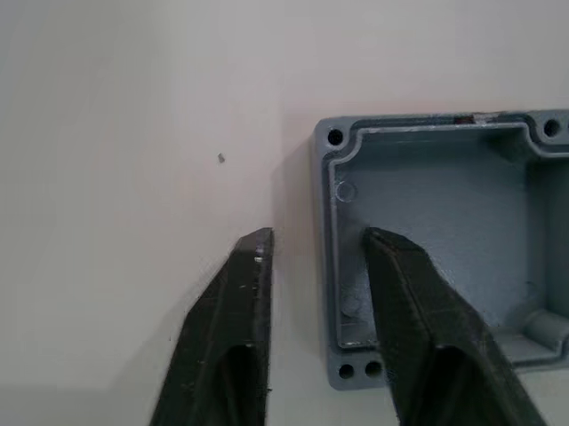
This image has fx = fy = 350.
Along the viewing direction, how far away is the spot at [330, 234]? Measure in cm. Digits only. 9.2
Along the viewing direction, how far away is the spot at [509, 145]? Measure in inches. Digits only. 3.8
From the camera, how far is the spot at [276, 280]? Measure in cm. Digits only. 10.3
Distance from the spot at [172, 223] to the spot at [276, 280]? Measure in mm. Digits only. 34
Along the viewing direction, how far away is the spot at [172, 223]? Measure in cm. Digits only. 10.0
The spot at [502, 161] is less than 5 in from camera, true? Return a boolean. true
